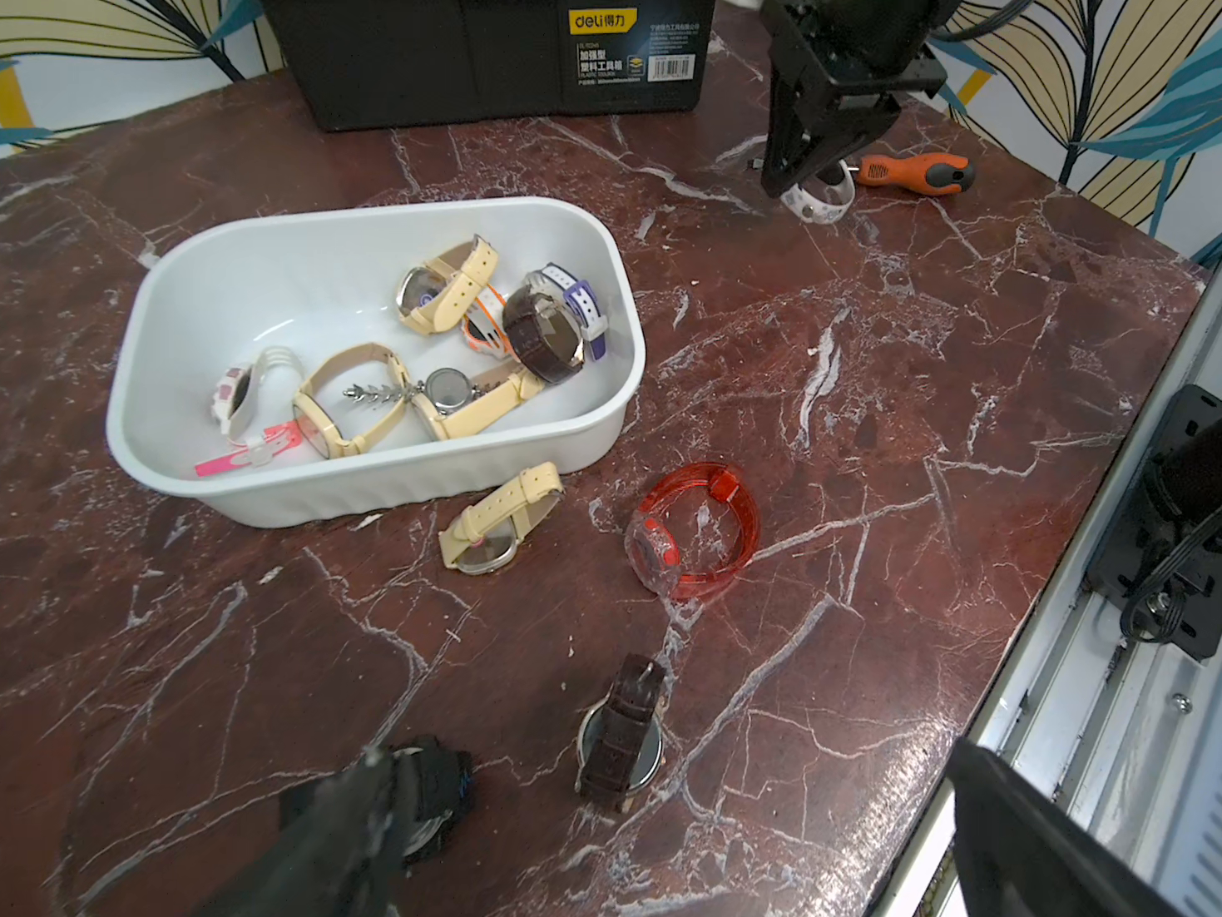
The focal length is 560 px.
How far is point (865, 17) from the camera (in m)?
0.275
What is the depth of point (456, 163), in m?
0.457
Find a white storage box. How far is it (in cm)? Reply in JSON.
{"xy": [365, 488], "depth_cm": 27.9}
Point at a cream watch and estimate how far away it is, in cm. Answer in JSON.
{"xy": [498, 522], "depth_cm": 27.8}
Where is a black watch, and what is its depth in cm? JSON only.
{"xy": [436, 788], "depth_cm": 21.0}
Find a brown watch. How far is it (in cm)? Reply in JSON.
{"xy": [623, 730], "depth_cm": 21.4}
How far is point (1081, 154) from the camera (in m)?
0.561
